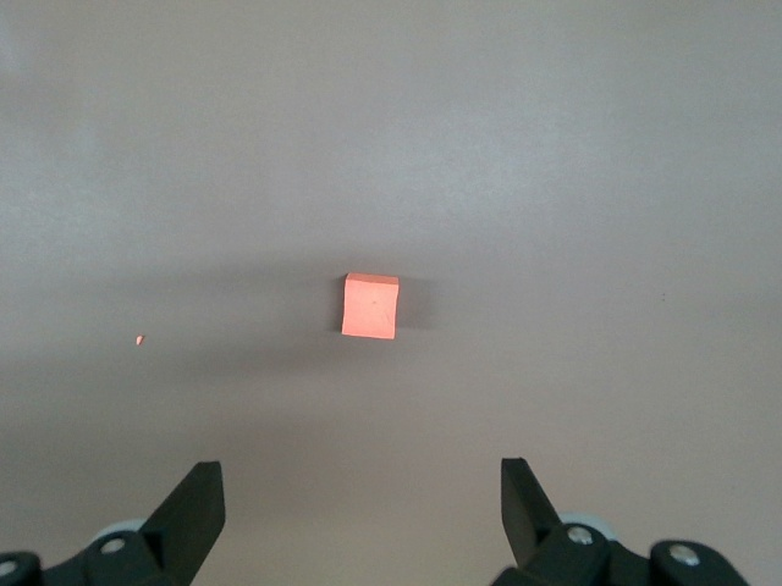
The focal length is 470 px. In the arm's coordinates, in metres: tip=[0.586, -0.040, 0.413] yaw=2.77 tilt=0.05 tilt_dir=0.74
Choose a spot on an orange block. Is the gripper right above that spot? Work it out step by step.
Orange block: pixel (370, 293)
Where the gripper would land: (388, 297)
Offset right in the picture ≈ -0.019 m
Offset up in the picture ≈ 0.004 m
Picture right, in the arm's axes = (cos(yaw), sin(yaw)) = (cos(2.77), sin(2.77)) = (-0.932, 0.363)
Picture up, in the arm's axes = (-sin(yaw), cos(yaw)) = (-0.363, -0.932)
Move = offset right × picture right + offset up × picture up = -0.019 × (-0.932, 0.363) + 0.004 × (-0.363, -0.932) = (0.016, -0.011) m
Target = tip + move = (0.586, -0.040) + (0.016, -0.011) = (0.602, -0.051) m
Length of the move = √(0.016² + (-0.011)²) = 0.019 m
Lined up (within 0.02 m)? 0.019 < 0.02, so yes
